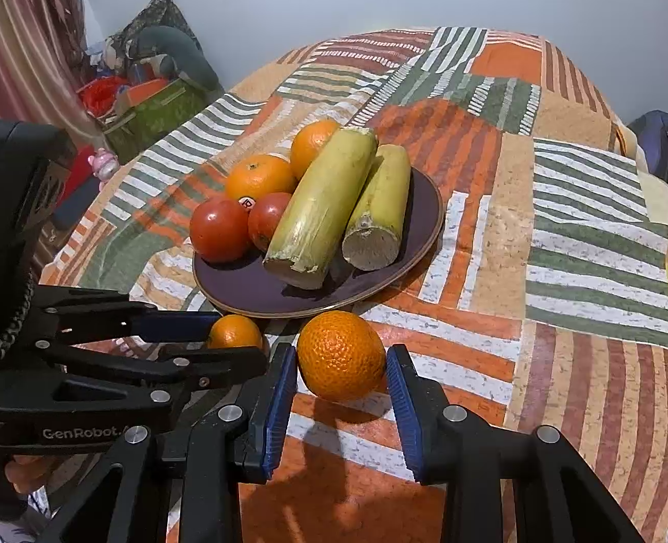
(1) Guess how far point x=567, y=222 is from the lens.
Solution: Approx. 17.2 cm
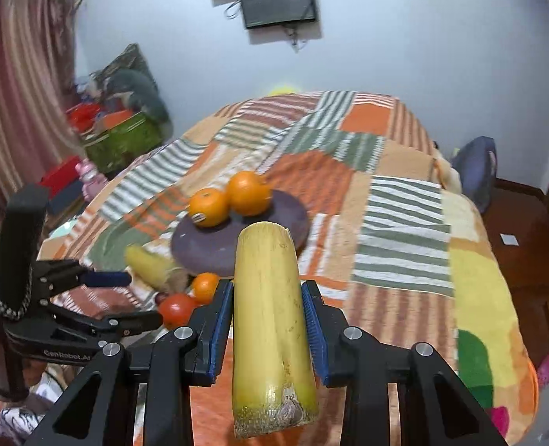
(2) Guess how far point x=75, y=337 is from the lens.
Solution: Approx. 10.1 cm
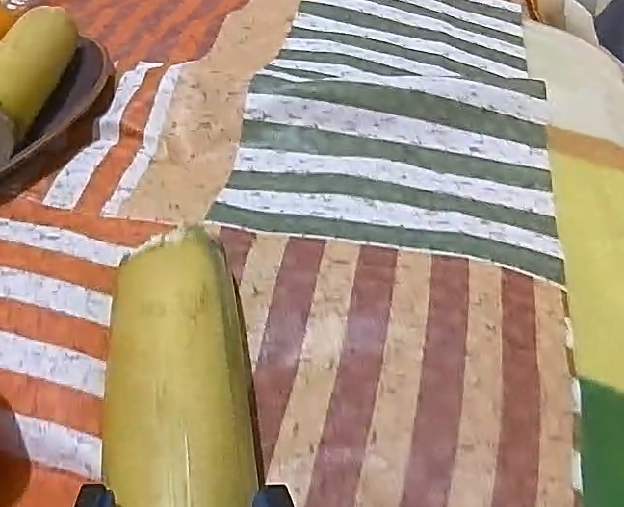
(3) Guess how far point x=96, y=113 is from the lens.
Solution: Approx. 24.6 cm
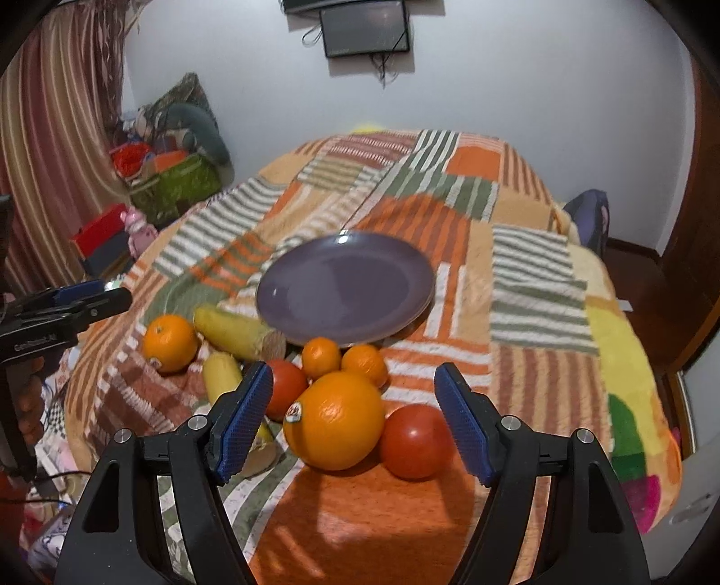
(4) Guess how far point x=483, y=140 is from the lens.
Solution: Approx. 59.1 cm
